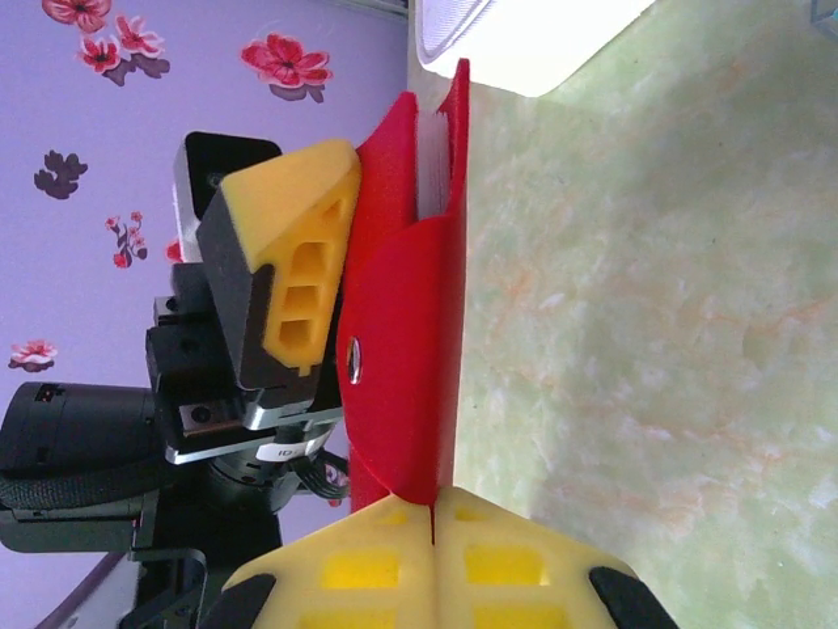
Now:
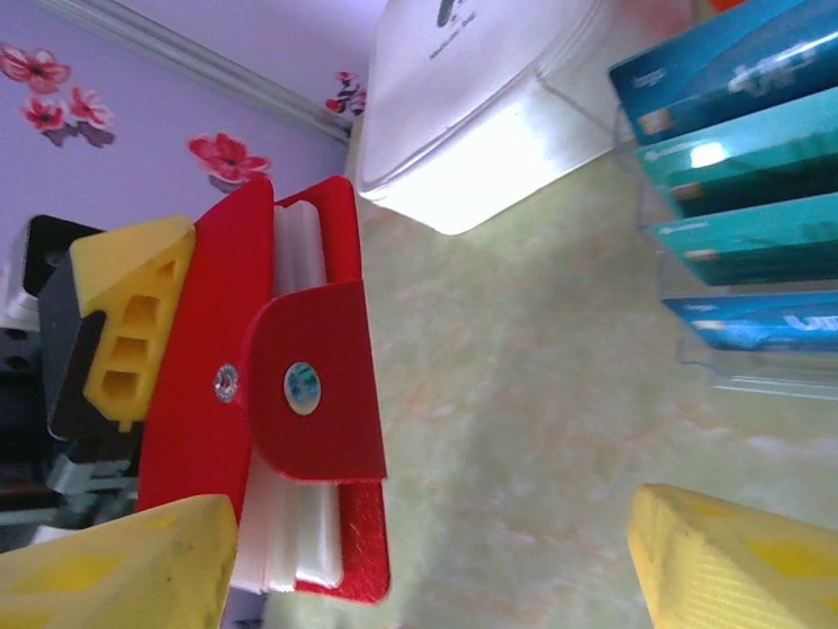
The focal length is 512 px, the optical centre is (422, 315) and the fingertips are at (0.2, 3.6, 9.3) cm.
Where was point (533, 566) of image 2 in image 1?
[672, 463]
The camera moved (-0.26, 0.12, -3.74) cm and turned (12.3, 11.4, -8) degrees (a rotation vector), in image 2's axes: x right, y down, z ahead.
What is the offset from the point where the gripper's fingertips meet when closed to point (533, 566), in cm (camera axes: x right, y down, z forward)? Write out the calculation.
Same point in image 1: (672, 463)
Lens distortion: small
Corrected for the turn = (672, 463) rotated by (-12.3, -11.4, 8) degrees = (542, 604)
Parallax in y = 604 − 566 = 38 px
Pixels from centre = 604 − 315 = 289 px
Depth = (focal length × move down − pixels from centre × move ahead) / parallax = (512 × 0.12 − 289 × (-3.74)) / 38 = (61.44 − (-1080.86)) / 38 = 1142.3 / 38 = 30.1 cm
Right of the camera ≈ 6.6 cm
Down from the camera ≈ 14.9 cm
Offset = (right, down, depth) − fingertips = (6.6, 14.9, 30.1) − (0.2, 3.6, 9.3) = (6.4, 11.3, 20.8) cm
Would the fingertips close on that exact spot? no
